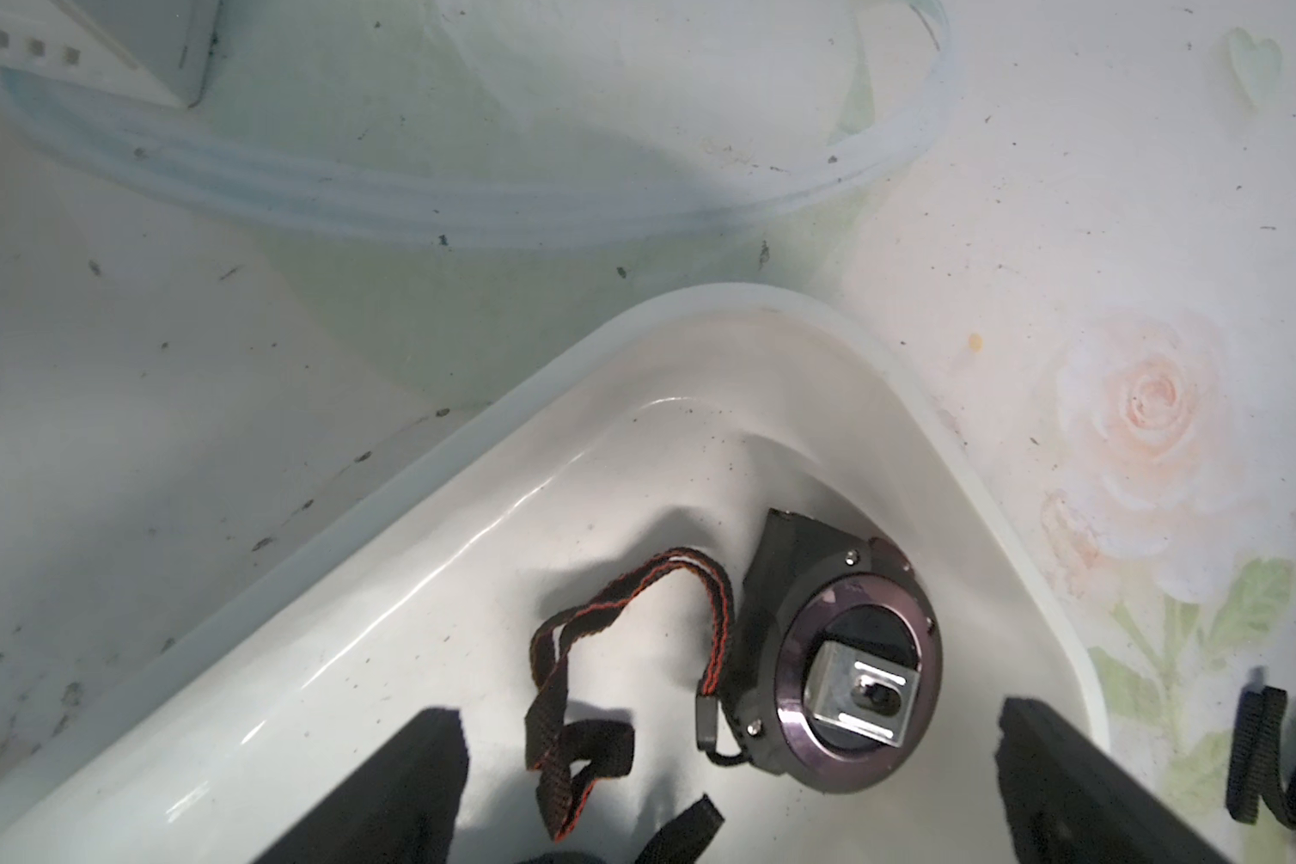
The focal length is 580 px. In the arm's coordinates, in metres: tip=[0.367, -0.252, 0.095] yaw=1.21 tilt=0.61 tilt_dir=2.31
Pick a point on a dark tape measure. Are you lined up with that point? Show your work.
Dark tape measure: pixel (833, 655)
Spot straight below the gripper: (650, 590)
Gap right in the image ≈ 0.043 m
Gap up in the image ≈ -0.012 m
Image right, in the arm's axes = (cos(yaw), sin(yaw)) = (cos(1.21), sin(1.21)) = (0.353, 0.936)
Image up, in the arm's axes = (-sin(yaw), cos(yaw)) = (-0.936, 0.353)
Move = gap right · image right + gap up · image up = 0.043 · (0.353, 0.936) + (-0.012) · (-0.936, 0.353) = (0.026, 0.036) m
Goal = tip + move = (0.367, -0.252) + (0.026, 0.036) = (0.393, -0.216) m
Distance to move = √(0.026² + 0.036²) = 0.044 m
Lined up (within 0.02 m)? 0.044 ≥ 0.02, so no
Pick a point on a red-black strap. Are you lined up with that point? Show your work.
Red-black strap: pixel (721, 609)
Spot straight below the gripper: (650, 590)
Gap right in the image ≈ 0.018 m
Gap up in the image ≈ -0.004 m
Image right, in the arm's axes = (cos(yaw), sin(yaw)) = (cos(1.21), sin(1.21)) = (0.353, 0.936)
Image up, in the arm's axes = (-sin(yaw), cos(yaw)) = (-0.936, 0.353)
Move = gap right · image right + gap up · image up = 0.018 · (0.353, 0.936) + (-0.004) · (-0.936, 0.353) = (0.010, 0.015) m
Goal = tip + move = (0.367, -0.252) + (0.010, 0.015) = (0.377, -0.237) m
Distance to move = √(0.010² + 0.015²) = 0.018 m
Lined up (within 0.02 m)? 0.018 < 0.02, so yes
